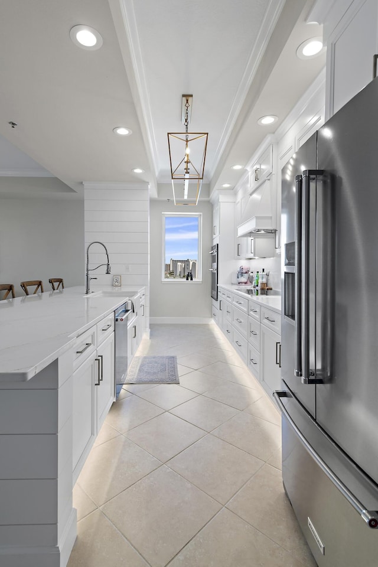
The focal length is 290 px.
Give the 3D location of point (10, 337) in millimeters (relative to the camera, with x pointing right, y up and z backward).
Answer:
(-702, -212, -1146)

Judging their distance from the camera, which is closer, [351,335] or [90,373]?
[351,335]

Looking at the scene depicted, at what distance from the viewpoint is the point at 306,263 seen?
109 centimetres

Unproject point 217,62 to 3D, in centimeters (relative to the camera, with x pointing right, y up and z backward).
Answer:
(24, 192, -253)

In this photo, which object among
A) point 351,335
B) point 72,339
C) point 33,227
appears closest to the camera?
point 351,335

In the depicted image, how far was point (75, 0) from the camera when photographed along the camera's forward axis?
57.7 inches

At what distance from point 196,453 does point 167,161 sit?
14.8ft

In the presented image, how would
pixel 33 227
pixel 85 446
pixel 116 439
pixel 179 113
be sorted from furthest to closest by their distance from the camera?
pixel 33 227
pixel 179 113
pixel 116 439
pixel 85 446

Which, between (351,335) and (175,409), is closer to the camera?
(351,335)

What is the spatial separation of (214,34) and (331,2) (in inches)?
42.0

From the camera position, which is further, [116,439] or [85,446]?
[116,439]

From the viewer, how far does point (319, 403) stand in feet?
3.63

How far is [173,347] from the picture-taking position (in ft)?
14.3

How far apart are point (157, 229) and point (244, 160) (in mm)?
2759

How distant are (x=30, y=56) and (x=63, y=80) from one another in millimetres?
272

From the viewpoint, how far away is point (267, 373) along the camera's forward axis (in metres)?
2.46

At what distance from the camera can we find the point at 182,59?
2502 millimetres

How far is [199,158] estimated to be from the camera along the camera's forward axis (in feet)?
16.3

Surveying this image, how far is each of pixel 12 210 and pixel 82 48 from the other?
5.35 m

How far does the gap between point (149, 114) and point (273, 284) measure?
8.28 ft

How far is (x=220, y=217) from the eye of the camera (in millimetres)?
5281

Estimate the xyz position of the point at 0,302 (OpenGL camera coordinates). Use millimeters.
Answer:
(-1455, -148, -2256)

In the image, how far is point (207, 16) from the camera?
6.77 feet
